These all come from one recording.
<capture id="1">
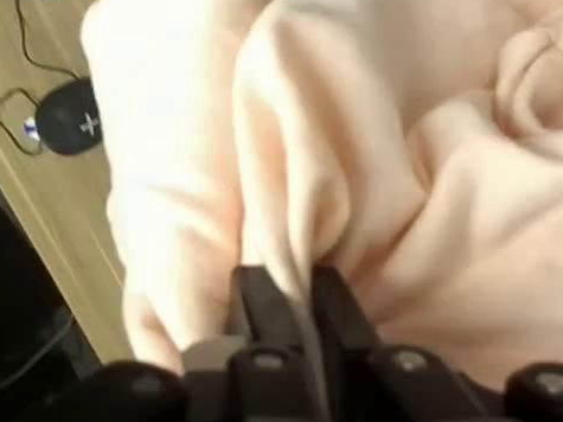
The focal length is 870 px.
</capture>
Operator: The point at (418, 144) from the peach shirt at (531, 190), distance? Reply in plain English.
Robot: distance from the point at (418, 144) to the peach shirt at (531, 190) is roughly 2.3 cm
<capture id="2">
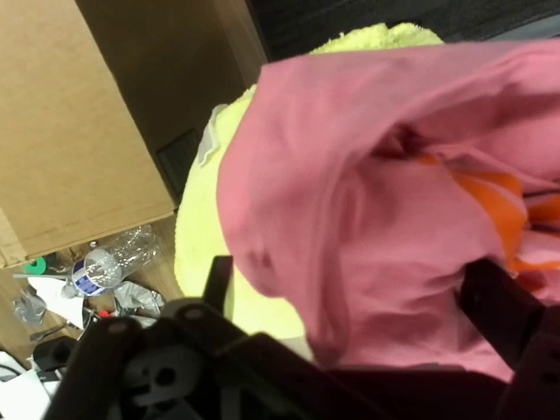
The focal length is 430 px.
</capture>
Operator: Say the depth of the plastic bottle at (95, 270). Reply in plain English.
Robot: The estimated depth of the plastic bottle at (95, 270) from the camera is 64.6 cm.
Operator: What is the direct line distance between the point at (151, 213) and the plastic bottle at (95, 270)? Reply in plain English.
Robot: The point at (151, 213) and the plastic bottle at (95, 270) are 38.4 cm apart.
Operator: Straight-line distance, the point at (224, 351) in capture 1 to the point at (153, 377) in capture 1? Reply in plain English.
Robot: Between the point at (224, 351) in capture 1 and the point at (153, 377) in capture 1, the distance is 2.8 cm.
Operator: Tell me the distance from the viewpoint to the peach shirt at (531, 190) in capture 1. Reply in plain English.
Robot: The camera sees the peach shirt at (531, 190) in capture 1 at a depth of 17.7 cm.
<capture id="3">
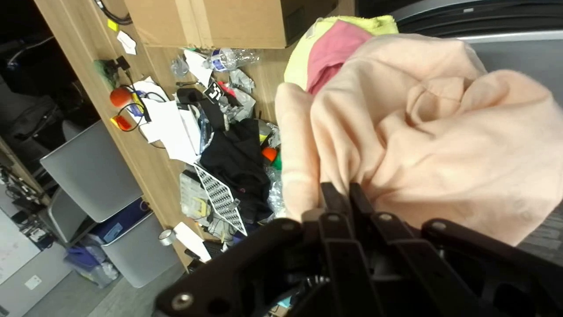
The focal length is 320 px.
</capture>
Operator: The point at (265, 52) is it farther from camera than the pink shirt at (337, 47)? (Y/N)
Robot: Y
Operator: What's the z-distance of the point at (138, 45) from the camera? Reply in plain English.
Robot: From the lens, the point at (138, 45) is about 110.0 cm away.
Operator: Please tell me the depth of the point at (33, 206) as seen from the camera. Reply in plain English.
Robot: In camera coordinates, the point at (33, 206) has a depth of 279.6 cm.
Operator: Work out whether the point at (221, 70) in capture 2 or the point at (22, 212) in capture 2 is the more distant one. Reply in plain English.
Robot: Of the point at (221, 70) in capture 2 and the point at (22, 212) in capture 2, the more distant from the viewpoint is the point at (221, 70) in capture 2.
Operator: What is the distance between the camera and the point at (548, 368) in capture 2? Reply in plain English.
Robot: From the lens, the point at (548, 368) in capture 2 is about 8.8 cm away.
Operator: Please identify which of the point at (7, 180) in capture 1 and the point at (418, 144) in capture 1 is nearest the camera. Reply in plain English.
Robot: Comparing how far the point at (7, 180) in capture 1 and the point at (418, 144) in capture 1 are from the camera, the nearer is the point at (418, 144) in capture 1.
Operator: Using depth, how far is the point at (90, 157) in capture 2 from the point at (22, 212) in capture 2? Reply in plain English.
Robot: A string stretched from the point at (90, 157) in capture 2 to the point at (22, 212) in capture 2 would measure 9.0 cm.
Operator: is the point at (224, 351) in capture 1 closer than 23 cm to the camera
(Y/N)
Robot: Y
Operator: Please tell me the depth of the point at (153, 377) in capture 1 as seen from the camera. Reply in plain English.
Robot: The point at (153, 377) in capture 1 has a depth from the camera of 11.9 cm.
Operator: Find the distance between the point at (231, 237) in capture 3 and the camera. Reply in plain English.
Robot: Measured from the camera, the point at (231, 237) in capture 3 is 146.4 cm away.
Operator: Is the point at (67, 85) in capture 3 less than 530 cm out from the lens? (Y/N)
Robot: Y
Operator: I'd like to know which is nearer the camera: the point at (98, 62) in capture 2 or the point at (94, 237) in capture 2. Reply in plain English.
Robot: In the depth comparison of the point at (98, 62) in capture 2 and the point at (94, 237) in capture 2, the closer one is the point at (98, 62) in capture 2.
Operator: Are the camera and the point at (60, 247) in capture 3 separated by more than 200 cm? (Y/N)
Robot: Y
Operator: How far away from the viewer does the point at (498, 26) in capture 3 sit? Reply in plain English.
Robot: Relative to the camera, the point at (498, 26) in capture 3 sits at a depth of 34.0 cm.
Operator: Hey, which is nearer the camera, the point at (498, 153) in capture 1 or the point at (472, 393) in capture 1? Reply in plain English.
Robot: Weighing the point at (498, 153) in capture 1 against the point at (472, 393) in capture 1 for camera distance, the nearer is the point at (472, 393) in capture 1.
